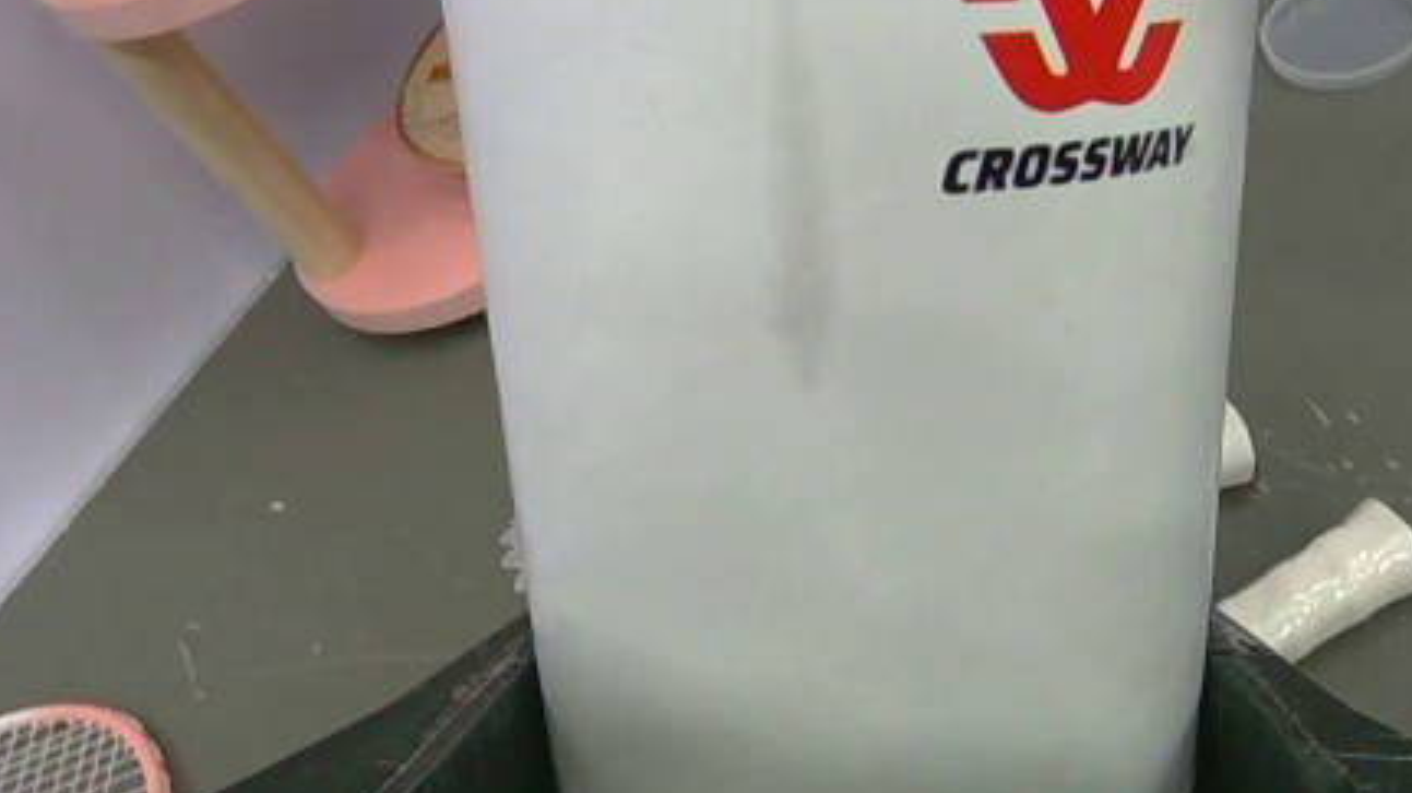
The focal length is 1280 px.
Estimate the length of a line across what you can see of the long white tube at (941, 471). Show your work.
Actual span: about 5.5 cm
Edges: (515, 471), (1210, 471)
Span in pixels = 1210 - 515 = 695 px
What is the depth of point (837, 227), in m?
0.081
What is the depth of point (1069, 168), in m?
0.083
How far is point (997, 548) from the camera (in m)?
0.092
